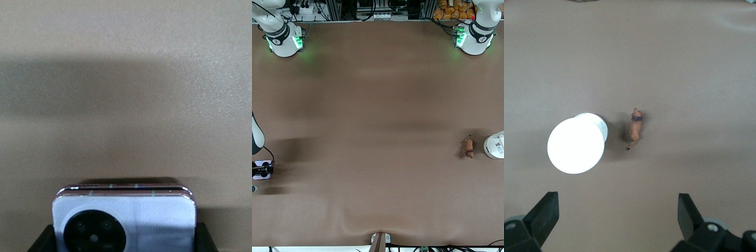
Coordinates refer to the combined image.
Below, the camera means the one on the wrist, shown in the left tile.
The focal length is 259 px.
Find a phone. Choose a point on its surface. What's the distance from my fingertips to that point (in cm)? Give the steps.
Where the fingertips would meet: pixel (126, 231), depth: about 16.4 cm
Phone: pixel (124, 238), depth: about 13.5 cm
Ahead = object depth - fingertip depth = 13.5 - 16.4 = -2.9 cm
Right of the fingertips: about 0.1 cm
Down from the fingertips: about -0.7 cm
Distance = sqrt(ahead^2 + right^2 + down^2) = sqrt((-2.9)^2 + 0.1^2 + (-0.7)^2) = 3.0 cm
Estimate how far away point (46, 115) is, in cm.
14.2
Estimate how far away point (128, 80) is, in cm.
13.9
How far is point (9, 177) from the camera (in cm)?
14.9
